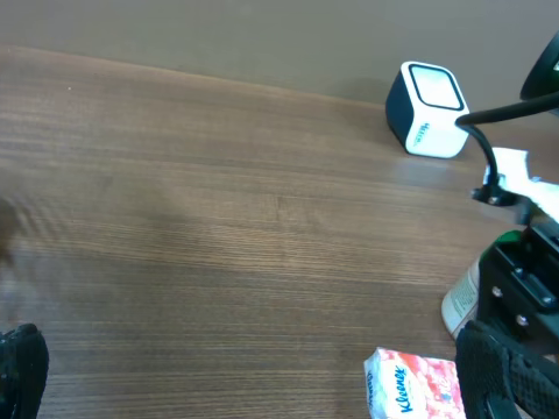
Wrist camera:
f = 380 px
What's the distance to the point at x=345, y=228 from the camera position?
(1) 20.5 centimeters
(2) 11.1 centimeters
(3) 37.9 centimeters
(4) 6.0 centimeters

(3)

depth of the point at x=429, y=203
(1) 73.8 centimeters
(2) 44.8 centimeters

(2)

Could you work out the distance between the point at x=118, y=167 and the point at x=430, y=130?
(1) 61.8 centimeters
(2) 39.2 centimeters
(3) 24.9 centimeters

(2)

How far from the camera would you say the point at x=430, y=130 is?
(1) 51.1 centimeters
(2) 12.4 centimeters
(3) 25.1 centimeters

(1)

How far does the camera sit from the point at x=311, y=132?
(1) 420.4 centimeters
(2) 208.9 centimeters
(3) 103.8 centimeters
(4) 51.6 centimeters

(4)

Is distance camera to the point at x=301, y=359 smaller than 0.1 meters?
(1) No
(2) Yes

(1)

